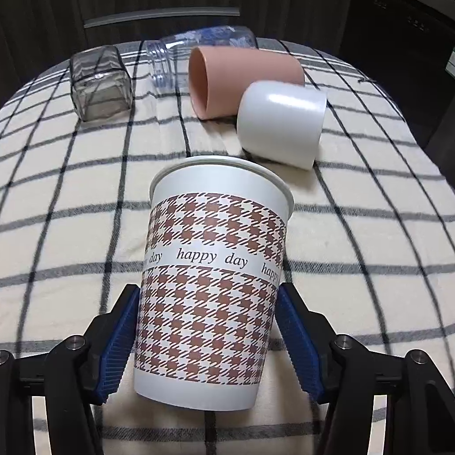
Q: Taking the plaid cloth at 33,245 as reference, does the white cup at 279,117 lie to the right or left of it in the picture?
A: Right.
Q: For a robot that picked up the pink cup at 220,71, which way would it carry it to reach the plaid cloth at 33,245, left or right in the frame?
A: Left.
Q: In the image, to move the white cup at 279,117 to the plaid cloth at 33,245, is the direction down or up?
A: Down.
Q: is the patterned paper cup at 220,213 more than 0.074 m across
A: No.
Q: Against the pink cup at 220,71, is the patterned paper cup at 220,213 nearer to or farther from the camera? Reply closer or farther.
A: Closer.
